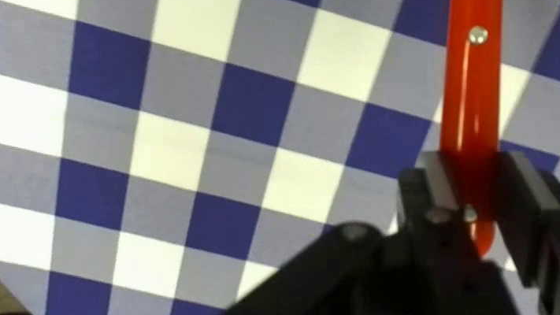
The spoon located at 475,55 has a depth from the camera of 15.2 cm.
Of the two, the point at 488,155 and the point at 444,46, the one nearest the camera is the point at 488,155.
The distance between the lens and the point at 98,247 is 40.3 cm.
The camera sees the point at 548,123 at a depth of 31.7 cm.
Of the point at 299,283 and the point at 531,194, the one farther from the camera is the point at 531,194.
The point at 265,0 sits 30.8 cm from the camera.
